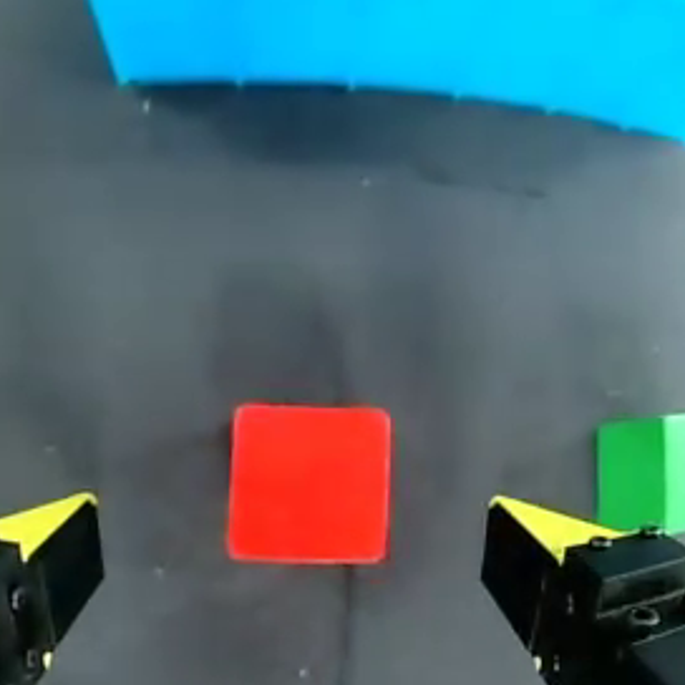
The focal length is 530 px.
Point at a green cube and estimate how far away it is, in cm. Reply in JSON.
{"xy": [668, 467], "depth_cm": 9.9}
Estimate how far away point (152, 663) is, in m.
0.106
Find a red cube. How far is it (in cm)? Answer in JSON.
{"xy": [305, 462], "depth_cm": 9.5}
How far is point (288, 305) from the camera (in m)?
0.134
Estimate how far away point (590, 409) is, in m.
0.131
